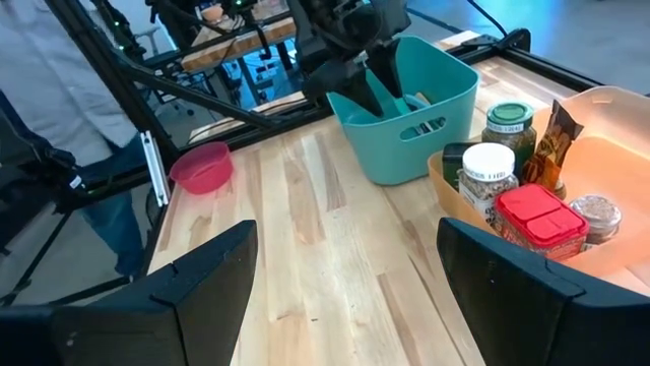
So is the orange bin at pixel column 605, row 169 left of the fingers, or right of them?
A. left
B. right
B. right

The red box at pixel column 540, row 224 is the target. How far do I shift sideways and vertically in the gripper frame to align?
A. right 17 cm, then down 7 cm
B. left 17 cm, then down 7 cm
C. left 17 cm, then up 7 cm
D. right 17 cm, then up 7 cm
A. right 17 cm, then down 7 cm

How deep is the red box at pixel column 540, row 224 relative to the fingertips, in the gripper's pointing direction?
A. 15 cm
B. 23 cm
A. 15 cm

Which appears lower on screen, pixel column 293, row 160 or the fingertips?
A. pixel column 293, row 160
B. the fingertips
B. the fingertips

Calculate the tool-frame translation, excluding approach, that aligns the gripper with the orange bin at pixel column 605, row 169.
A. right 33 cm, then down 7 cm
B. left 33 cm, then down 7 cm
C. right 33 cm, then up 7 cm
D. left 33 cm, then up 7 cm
A. right 33 cm, then down 7 cm

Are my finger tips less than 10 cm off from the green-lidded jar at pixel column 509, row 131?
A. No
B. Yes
A. No

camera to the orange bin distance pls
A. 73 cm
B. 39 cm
B. 39 cm

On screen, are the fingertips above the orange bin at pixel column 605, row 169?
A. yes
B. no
B. no

